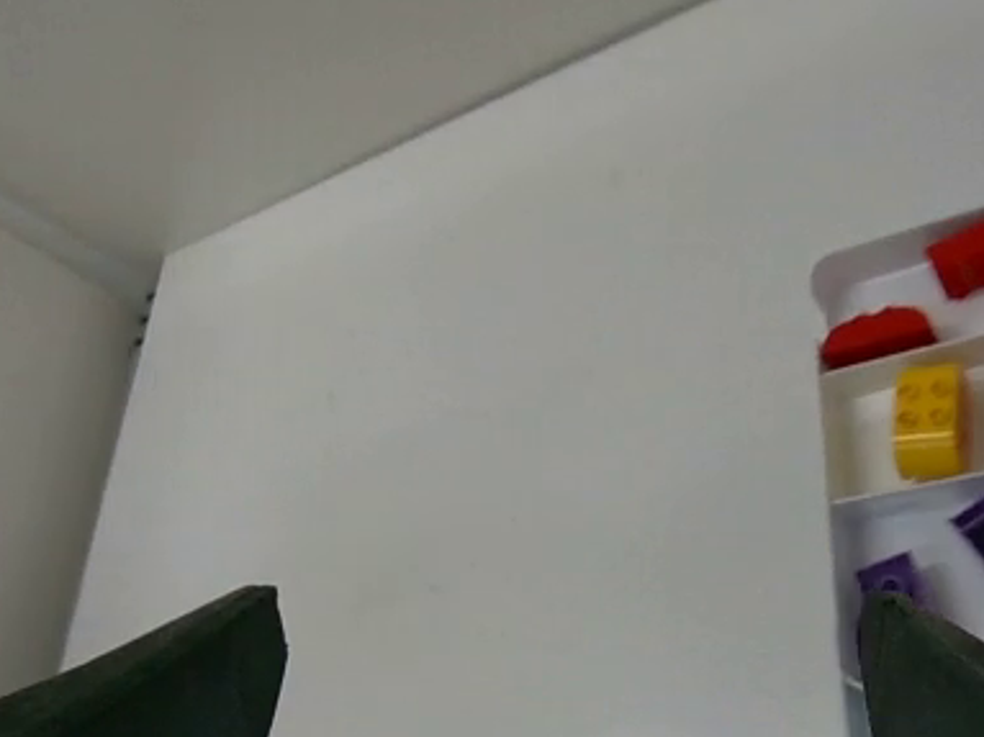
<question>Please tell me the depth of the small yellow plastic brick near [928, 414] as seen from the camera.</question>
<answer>518 mm</answer>
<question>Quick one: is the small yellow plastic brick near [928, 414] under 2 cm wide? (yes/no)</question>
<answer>no</answer>
